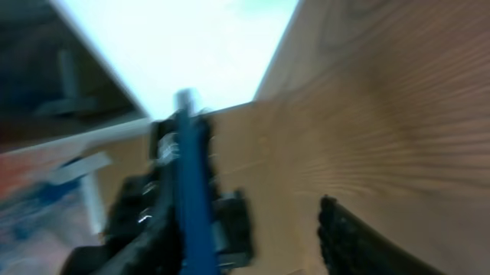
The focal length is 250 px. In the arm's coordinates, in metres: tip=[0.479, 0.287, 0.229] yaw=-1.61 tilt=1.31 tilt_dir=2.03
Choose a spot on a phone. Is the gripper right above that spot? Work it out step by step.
Phone: at (195, 199)
Where the gripper would land: right of the picture
Error right in the picture ≈ -0.015 m
Error up in the picture ≈ 0.003 m
Picture right, in the arm's axes = (cos(yaw), sin(yaw)) = (cos(-1.61), sin(-1.61)) = (-0.039, -0.999)
Picture up, in the arm's axes = (-sin(yaw), cos(yaw)) = (0.999, -0.039)
Move = error right × picture right + error up × picture up = -0.015 × (-0.039, -0.999) + 0.003 × (0.999, -0.039) = (0.004, 0.015) m
Goal = tip + move = (0.479, 0.287) + (0.004, 0.015) = (0.483, 0.302) m
Length of the move = √(0.004² + 0.015²) = 0.016 m
Lined up (within 0.02 m)? 0.016 < 0.02, so yes
